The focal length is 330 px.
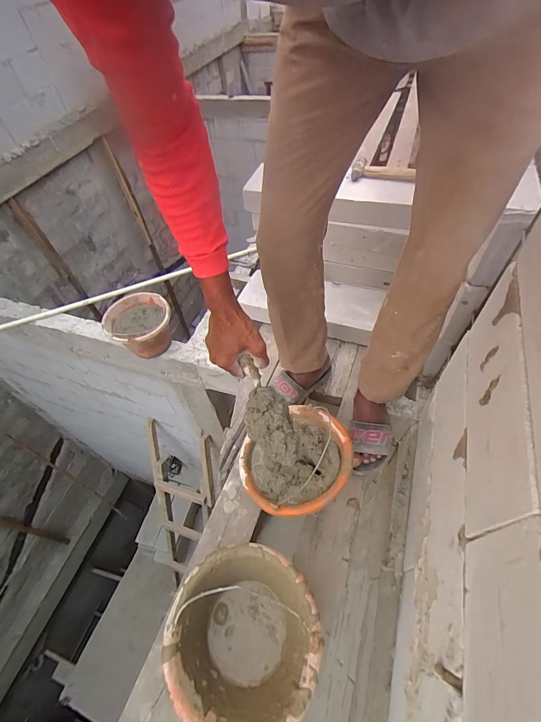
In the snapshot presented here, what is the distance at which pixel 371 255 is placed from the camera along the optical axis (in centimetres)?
107.0

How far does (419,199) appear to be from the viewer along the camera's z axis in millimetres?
530

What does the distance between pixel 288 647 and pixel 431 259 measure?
74.1cm

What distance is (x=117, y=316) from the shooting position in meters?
1.321

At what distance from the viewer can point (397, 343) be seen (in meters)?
0.685

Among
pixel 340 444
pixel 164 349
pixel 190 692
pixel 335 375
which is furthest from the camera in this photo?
pixel 164 349

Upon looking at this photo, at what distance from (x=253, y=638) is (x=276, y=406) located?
18.83 inches

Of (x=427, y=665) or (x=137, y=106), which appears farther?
(x=427, y=665)

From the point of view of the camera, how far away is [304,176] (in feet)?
1.759

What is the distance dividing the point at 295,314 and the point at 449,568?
55.3cm

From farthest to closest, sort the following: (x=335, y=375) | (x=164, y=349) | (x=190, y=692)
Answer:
(x=164, y=349) > (x=335, y=375) > (x=190, y=692)

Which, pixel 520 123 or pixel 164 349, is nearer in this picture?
pixel 520 123

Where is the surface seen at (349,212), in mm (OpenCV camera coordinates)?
(236, -446, 984)

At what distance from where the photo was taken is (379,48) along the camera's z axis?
1.306 feet

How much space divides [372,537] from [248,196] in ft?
4.571

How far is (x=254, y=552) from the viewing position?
61.4 centimetres

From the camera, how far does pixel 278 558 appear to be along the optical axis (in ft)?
2.004

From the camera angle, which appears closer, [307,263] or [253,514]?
[307,263]

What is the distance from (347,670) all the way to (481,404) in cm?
117.9

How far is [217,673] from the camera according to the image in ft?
1.961

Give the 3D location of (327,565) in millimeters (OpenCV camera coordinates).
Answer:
(128, 458, 734)

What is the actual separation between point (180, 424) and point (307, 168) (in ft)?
5.786

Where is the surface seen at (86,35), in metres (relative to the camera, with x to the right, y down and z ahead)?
(-0.152, -0.269, 0.271)
